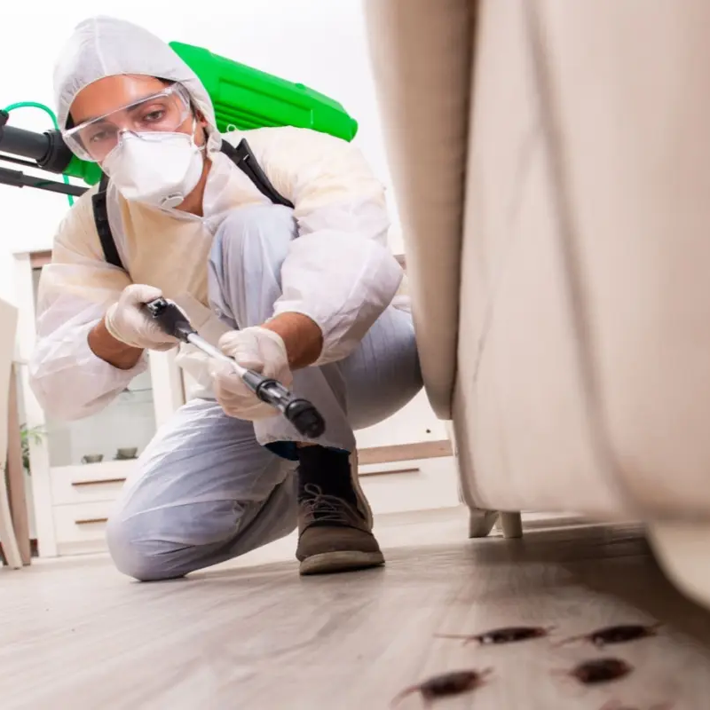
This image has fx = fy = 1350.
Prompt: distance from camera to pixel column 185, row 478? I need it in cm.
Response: 195.4 centimetres.

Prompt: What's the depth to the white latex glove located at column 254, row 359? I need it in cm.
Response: 150.9 centimetres, roughly.

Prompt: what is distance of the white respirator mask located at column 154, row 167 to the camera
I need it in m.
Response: 1.775 metres or so.

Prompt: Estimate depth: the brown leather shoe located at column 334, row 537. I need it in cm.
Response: I'd estimate 164.0 centimetres.

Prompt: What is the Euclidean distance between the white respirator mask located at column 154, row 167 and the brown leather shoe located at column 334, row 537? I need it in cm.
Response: 54.5 centimetres

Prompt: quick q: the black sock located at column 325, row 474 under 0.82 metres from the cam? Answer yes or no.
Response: No

